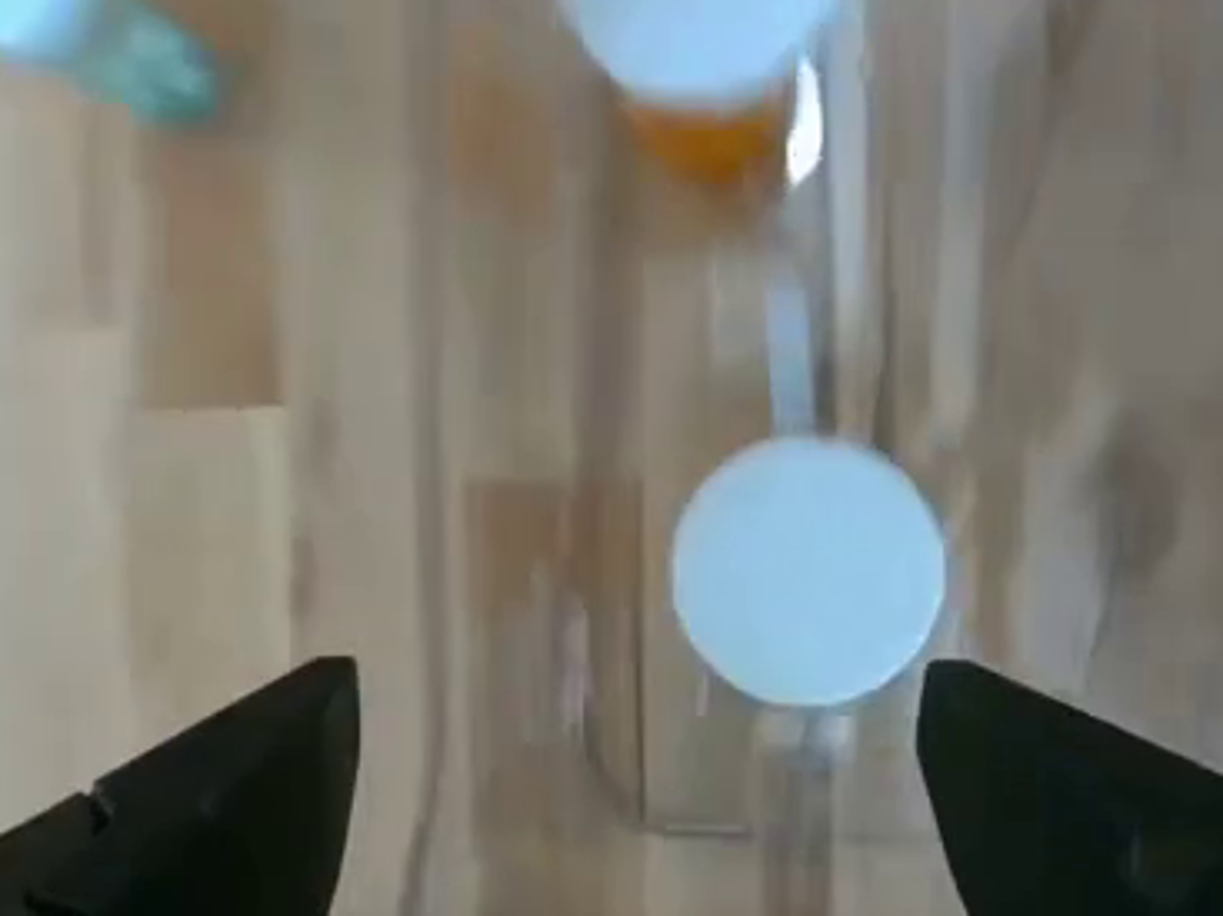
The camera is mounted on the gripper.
Q: Looking at the white cap at pixel (811, 561), how wide is it?
A) 4.3 cm
B) 7.4 cm
A: A
Q: Say the depth of the white cap at pixel (811, 561).
A) 17.3 cm
B) 8.6 cm
A: A
